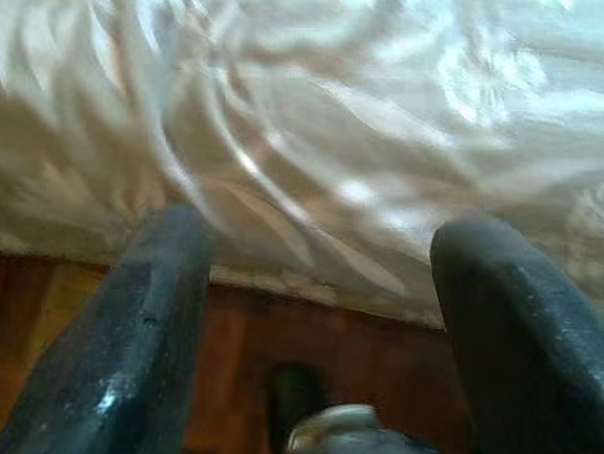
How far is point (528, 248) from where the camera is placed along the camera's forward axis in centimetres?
8.1

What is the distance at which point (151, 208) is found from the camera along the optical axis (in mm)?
295

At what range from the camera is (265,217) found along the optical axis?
29.3 centimetres

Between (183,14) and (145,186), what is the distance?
98mm

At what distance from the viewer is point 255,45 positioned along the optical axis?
270 millimetres

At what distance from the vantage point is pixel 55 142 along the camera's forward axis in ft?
0.90

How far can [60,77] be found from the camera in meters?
0.26

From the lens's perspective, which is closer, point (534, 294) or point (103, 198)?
point (534, 294)

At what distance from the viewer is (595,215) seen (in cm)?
28.4

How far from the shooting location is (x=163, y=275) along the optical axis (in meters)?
0.07

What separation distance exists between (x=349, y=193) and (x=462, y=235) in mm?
190

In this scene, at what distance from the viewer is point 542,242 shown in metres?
0.29

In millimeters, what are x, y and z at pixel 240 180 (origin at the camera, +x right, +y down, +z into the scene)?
(-35, -26, 281)

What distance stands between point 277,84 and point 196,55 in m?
0.05

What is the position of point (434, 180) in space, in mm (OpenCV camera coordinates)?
(73, -26, 280)

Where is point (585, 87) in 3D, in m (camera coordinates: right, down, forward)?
(0.160, -0.078, 0.282)

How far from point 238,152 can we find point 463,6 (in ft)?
0.51

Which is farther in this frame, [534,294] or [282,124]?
[282,124]

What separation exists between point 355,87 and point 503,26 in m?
0.10

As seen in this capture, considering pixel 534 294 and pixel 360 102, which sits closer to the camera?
pixel 534 294

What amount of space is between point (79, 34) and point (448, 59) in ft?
0.67
